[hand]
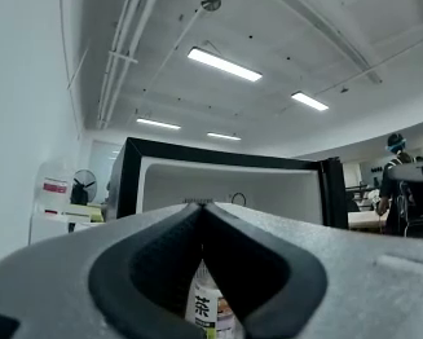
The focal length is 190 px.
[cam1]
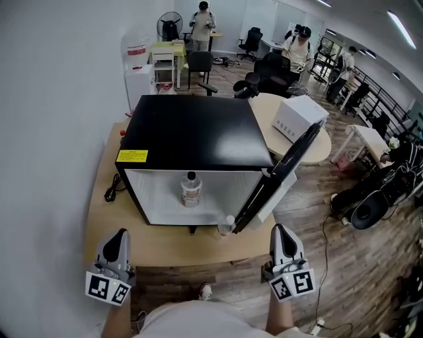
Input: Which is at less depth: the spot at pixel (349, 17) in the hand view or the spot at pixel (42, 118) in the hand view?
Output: The spot at pixel (42, 118) in the hand view.
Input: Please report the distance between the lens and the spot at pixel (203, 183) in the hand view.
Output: 0.51 m.
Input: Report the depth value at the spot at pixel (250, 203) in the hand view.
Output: 0.59 m.
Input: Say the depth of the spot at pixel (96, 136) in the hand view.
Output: 4.82 m.
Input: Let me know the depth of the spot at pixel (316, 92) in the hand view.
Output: 4.39 m.
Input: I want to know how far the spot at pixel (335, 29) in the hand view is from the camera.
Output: 2.18 m.
